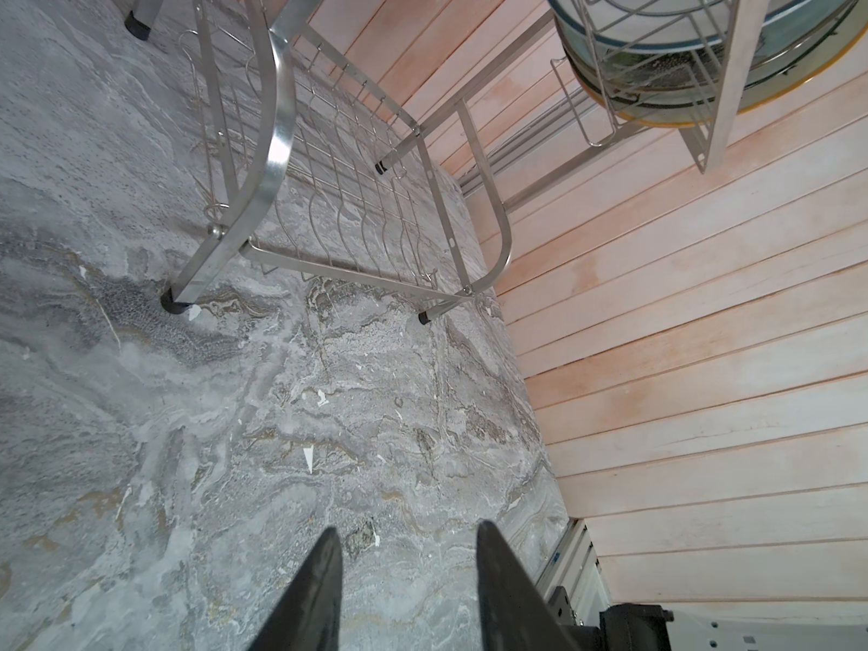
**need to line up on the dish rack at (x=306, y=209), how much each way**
Left: 11.0 centimetres, up: 2.4 centimetres.

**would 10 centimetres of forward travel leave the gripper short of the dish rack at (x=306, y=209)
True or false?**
True.

